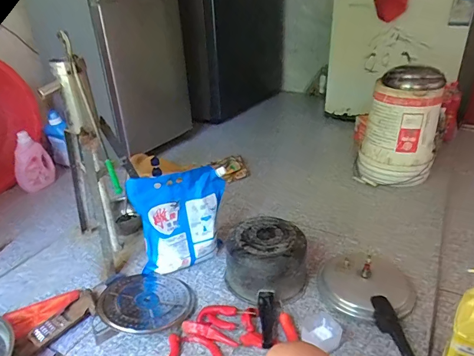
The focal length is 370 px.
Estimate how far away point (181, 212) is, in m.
1.069
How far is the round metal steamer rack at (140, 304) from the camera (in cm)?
104.1
